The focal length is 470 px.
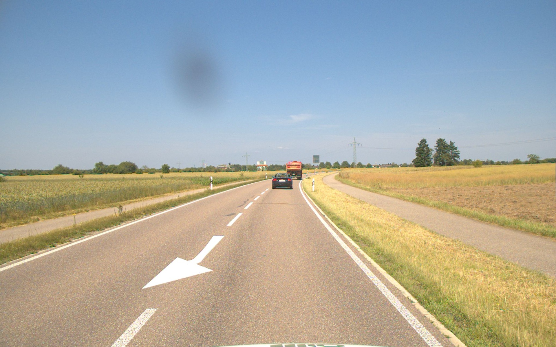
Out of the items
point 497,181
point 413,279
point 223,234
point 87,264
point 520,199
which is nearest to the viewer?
point 413,279

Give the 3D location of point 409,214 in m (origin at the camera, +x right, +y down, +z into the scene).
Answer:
(5.28, 1.76, 19.45)

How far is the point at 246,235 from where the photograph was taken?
36.2 feet

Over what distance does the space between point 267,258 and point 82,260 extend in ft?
10.2

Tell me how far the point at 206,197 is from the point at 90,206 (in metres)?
7.21

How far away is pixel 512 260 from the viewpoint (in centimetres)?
904

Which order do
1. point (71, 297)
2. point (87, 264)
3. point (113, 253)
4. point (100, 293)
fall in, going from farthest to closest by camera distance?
point (113, 253) → point (87, 264) → point (100, 293) → point (71, 297)

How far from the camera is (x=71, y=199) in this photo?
85.6ft

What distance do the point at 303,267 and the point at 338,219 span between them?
7654 millimetres

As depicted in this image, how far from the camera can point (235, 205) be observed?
810 inches

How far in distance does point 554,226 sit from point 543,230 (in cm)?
282

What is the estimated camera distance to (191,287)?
20.4ft

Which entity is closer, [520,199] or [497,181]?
[520,199]

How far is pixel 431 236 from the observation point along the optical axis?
12.1m

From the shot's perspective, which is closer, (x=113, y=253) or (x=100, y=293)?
(x=100, y=293)

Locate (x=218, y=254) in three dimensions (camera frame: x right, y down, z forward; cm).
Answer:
(-117, 147, 854)

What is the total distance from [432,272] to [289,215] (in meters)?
9.35

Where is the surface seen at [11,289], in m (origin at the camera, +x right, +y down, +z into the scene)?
(-3.42, 1.44, 5.90)

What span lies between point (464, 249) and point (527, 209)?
1390 centimetres

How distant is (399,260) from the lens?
316 inches

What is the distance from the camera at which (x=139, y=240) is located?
33.2 feet

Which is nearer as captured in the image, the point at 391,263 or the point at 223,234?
the point at 391,263

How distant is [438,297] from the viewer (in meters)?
5.75
